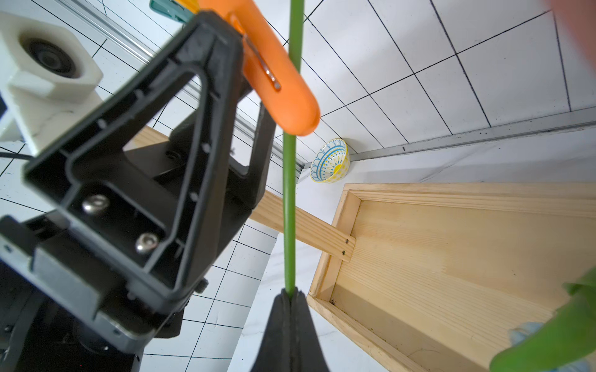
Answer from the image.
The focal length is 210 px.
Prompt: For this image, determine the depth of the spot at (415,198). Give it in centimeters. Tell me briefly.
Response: Depth: 33.6 cm.

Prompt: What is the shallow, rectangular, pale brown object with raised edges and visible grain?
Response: A wooden tray

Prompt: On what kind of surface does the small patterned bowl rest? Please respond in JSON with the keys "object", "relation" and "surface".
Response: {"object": "patterned bowl", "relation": "on", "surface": "white marble-look surface"}

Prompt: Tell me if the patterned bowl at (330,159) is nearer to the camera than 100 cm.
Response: Yes

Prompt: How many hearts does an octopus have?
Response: An octopus has three hearts.

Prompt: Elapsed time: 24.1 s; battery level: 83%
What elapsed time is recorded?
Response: 24.1 s

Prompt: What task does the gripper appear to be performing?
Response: The gripper appears to be handling a long green stem.

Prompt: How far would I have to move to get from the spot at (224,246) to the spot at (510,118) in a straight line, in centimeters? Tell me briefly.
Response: Roughly 42.9 cm in a straight line.

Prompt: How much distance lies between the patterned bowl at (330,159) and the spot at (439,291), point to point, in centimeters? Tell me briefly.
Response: ~35.5 cm

